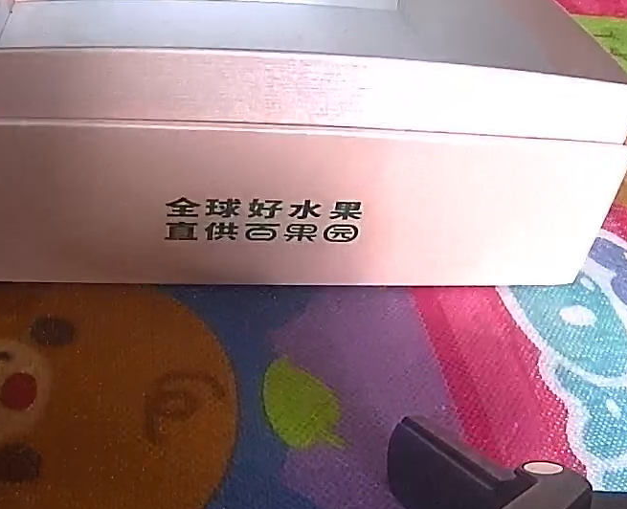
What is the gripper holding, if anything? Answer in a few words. Nothing
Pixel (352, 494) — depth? ~5.9 inches.
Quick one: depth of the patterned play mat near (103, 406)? ~6.1 inches.
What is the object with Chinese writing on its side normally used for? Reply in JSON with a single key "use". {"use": "holding or packing fruit"}
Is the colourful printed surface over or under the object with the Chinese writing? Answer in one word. Under
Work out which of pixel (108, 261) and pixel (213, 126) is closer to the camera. Pixel (213, 126).
